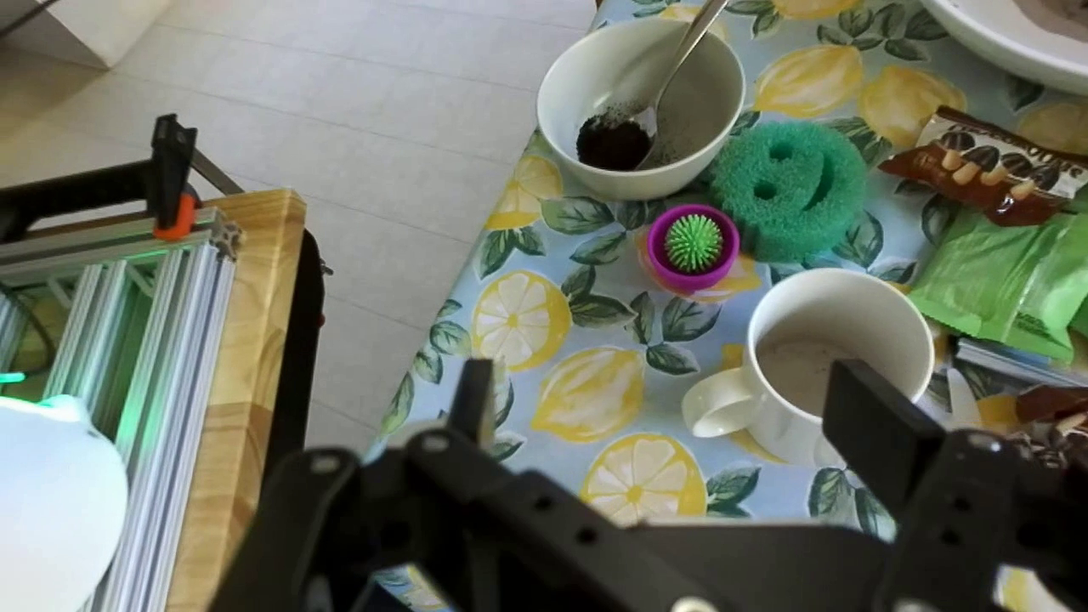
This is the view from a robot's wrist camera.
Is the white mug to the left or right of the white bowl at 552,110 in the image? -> Right
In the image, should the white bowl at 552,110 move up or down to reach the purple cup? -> Down
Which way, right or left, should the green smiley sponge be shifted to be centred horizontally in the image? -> Left
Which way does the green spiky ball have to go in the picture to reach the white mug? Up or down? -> Down
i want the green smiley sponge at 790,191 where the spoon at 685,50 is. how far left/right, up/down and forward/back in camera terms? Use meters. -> Left: 0.060 meters, then up: 0.110 meters, then forward: 0.042 meters
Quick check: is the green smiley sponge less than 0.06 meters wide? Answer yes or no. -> No
